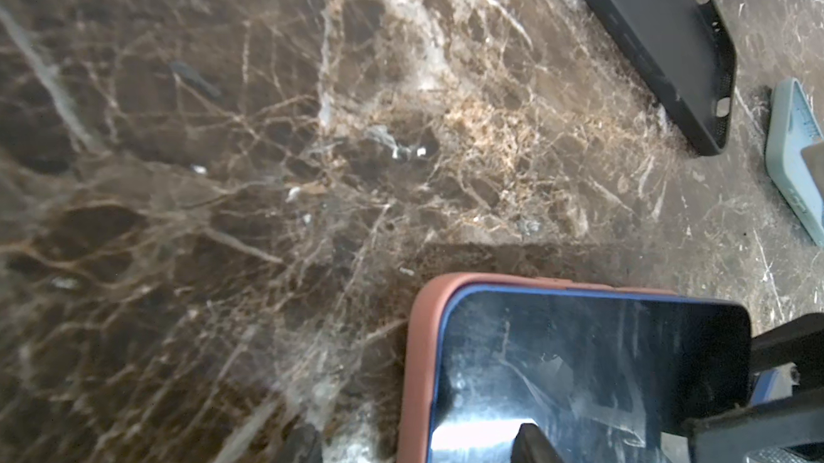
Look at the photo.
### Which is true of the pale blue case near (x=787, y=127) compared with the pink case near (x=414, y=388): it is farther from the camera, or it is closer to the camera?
farther

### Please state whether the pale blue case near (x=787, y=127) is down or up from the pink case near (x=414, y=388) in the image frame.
up

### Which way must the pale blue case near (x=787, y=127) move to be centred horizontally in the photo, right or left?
left

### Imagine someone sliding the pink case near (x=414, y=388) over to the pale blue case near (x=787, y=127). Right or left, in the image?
right

